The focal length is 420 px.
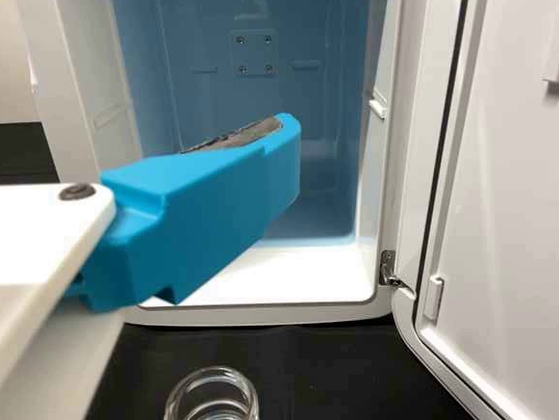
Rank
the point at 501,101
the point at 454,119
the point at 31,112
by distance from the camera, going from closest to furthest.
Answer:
the point at 501,101 < the point at 454,119 < the point at 31,112

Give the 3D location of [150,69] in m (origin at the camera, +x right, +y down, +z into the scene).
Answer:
(-0.130, -0.141, 0.421)

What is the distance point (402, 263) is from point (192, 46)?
1.057 feet

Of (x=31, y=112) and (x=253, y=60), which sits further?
(x=31, y=112)

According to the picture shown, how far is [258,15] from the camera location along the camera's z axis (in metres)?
0.450

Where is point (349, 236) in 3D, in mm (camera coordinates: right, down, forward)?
(74, 28, 444)

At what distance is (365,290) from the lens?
37.2 cm

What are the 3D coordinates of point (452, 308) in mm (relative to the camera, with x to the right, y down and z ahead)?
(119, 68, 291)

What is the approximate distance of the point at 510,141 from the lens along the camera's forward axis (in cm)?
22.3

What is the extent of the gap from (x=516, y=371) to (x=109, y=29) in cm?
36.0

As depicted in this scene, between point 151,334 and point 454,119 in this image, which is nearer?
point 454,119

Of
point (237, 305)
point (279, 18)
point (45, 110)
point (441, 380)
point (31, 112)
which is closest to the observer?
point (45, 110)

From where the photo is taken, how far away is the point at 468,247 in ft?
0.871

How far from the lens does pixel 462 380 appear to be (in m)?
0.291

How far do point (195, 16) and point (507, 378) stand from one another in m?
0.427

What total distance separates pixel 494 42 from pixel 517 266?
12.1cm

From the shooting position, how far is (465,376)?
289 millimetres

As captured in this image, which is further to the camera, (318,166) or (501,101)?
(318,166)

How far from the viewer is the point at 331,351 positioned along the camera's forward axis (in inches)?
14.02

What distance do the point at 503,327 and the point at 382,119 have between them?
0.154 meters

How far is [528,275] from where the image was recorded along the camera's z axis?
231 millimetres

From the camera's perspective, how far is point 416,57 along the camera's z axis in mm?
264

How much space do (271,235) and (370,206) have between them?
0.141 meters
